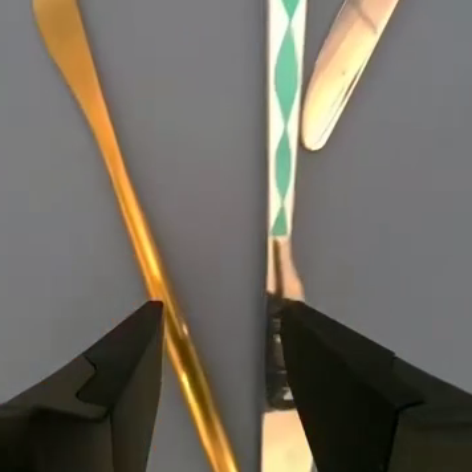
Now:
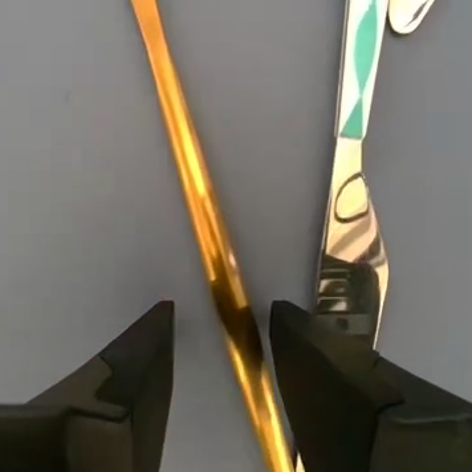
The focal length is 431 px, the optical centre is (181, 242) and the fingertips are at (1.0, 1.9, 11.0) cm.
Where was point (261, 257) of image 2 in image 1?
[211, 333]
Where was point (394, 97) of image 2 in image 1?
[313, 216]
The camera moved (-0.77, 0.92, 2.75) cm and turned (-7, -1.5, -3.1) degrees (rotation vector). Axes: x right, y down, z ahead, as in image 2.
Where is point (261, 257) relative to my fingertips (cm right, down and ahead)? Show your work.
In image 1: (211, 333)
Lens distortion: small
With the camera's turn undone = (211, 333) rotated by (7, 1.5, 3.1) degrees = (218, 281)
Parallax in x = 218 - 261 = -43 px
Pixels from centre = 218 - 181 = 37 px
Depth = (focal length · move right - pixels from centre · move ahead) / parallax = (431 · (-0.77) - 37 · 2.75) / (-43) = (-331.87 - 101.75) / (-43) = -433.62 / (-43) = 10.1 cm
Right of the camera = (x - centre x) · depth / focal length = (261 - 181) · 10.1 / 431 = 1.9 cm
Down from the camera = (y - centre y) · depth / focal length = (257 - 242) · 10.1 / 431 = 0.4 cm
Offset = (right, down, depth) - fingertips = (1.9, 0.4, 10.1) - (1.0, 1.9, 11.0) = (0.9, -1.5, -0.9) cm
Between the fingers? maybe
